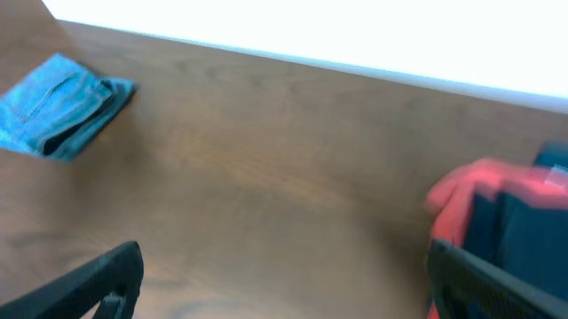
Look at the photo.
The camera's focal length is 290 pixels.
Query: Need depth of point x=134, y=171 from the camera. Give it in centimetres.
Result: About 53.0 centimetres
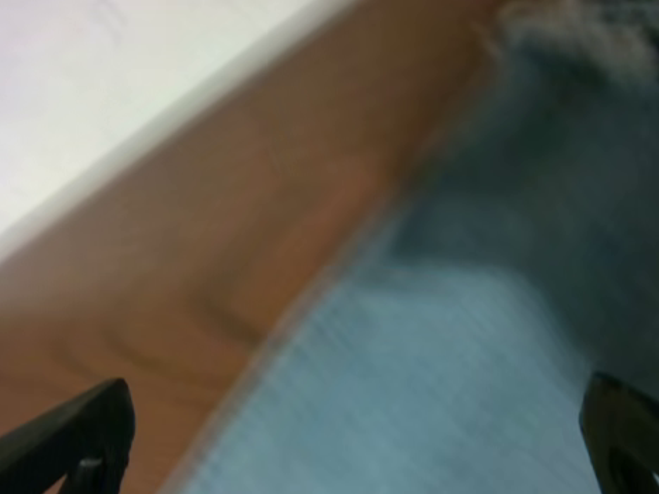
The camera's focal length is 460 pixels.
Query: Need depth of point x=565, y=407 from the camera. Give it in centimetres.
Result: About 12.7 centimetres
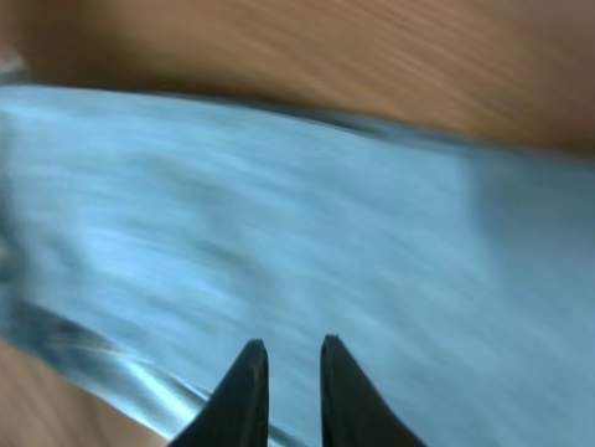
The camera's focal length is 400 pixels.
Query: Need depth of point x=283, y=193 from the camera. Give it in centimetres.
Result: About 26.2 centimetres
